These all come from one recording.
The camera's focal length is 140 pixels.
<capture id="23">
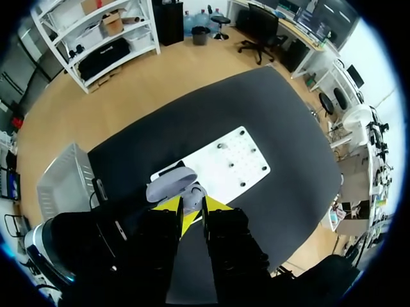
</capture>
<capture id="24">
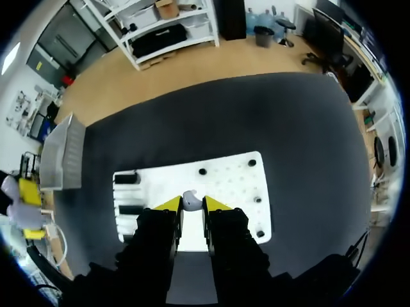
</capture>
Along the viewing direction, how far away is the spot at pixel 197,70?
That's 1315 mm.
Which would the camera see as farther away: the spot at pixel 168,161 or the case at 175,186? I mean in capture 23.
Probably the spot at pixel 168,161.
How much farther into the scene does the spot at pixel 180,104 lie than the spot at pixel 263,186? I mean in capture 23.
That's about 62 mm.
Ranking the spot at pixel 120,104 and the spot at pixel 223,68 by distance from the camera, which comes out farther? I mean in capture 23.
It would be the spot at pixel 223,68.
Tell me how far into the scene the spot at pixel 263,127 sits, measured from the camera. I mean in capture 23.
394 mm from the camera.
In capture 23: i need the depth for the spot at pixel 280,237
Close to 297 mm.
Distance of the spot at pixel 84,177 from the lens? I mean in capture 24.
I'd estimate 288 mm.
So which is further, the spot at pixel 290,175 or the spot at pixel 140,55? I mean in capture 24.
The spot at pixel 140,55 is more distant.
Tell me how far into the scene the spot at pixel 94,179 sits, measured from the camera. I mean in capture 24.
Roughly 277 mm from the viewpoint.
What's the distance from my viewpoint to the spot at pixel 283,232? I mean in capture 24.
About 166 mm from the camera.
